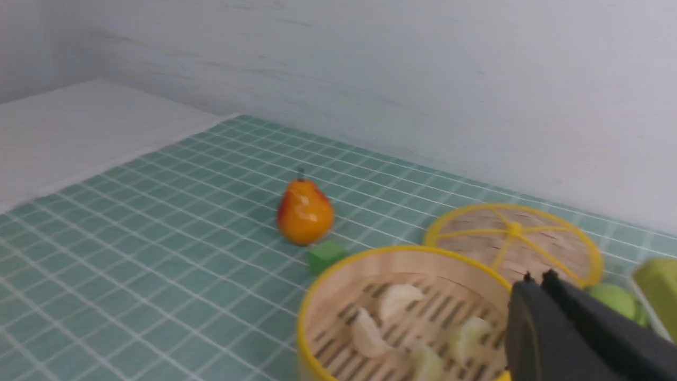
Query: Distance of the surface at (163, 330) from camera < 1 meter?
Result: Yes
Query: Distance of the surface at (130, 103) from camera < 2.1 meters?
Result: Yes
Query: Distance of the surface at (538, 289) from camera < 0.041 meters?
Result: No
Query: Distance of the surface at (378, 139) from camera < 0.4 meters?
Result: No
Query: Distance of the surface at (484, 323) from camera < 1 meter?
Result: Yes
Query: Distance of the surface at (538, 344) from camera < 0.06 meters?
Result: No
